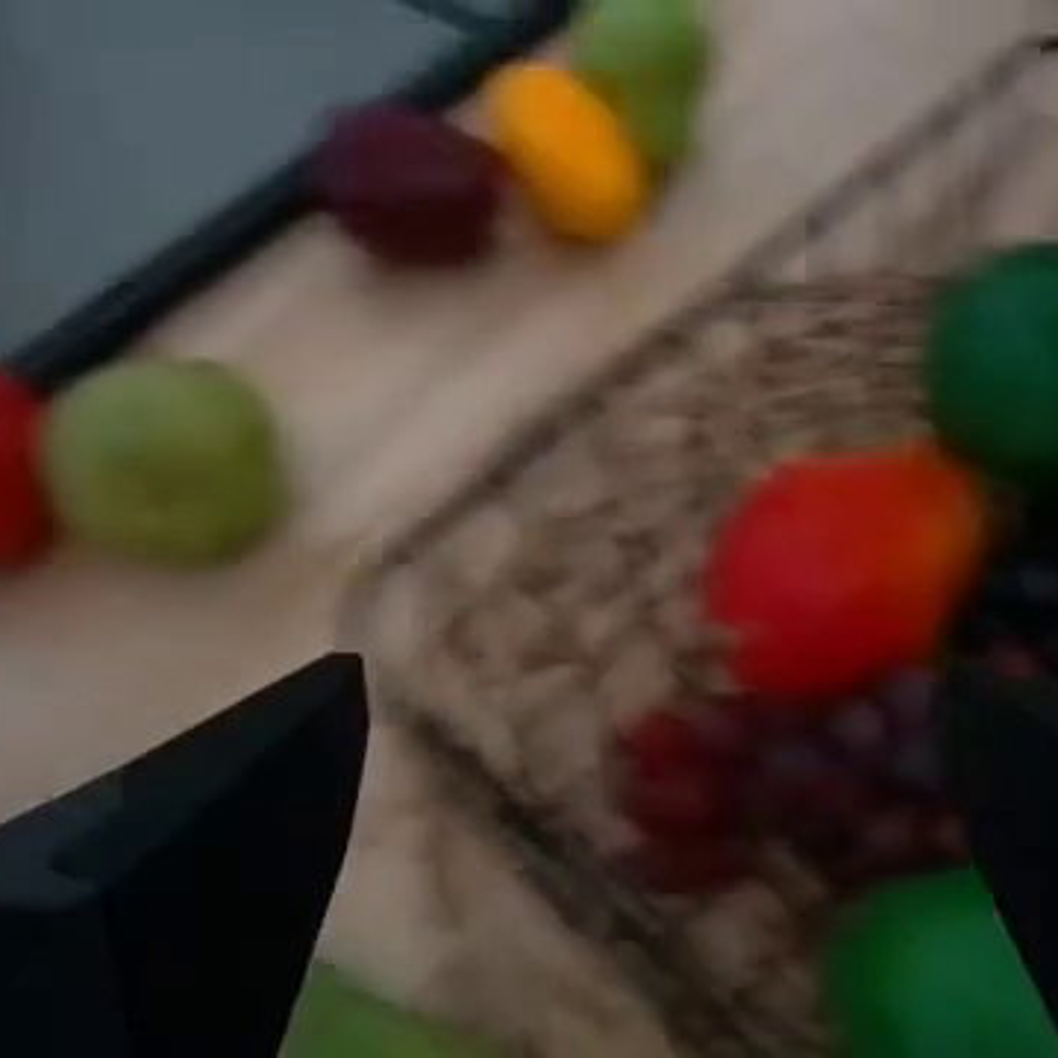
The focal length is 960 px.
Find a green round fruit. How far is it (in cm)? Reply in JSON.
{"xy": [1035, 333], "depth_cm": 27.5}
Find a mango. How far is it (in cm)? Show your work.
Position in the image: (559, 136)
Edges: (519, 179), (619, 118)
Apparent size = sqrt((619 - 519)**2 + (179 - 118)**2) = 117 px
Actual size ~ 5.2 cm
Distance = focal length * actual size / apparent size = 960 * 5.2 / 117 = 42.7 cm
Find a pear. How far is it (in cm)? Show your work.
Position in the image: (645, 74)
Edges: (592, 86), (703, 86)
Apparent size = 703 - 592 = 111 px
Actual size ~ 5.2 cm
Distance = focal length * actual size / apparent size = 960 * 5.2 / 111 = 45.0 cm
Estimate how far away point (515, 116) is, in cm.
42.5
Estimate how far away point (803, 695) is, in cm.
25.3
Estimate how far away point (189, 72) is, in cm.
198.5
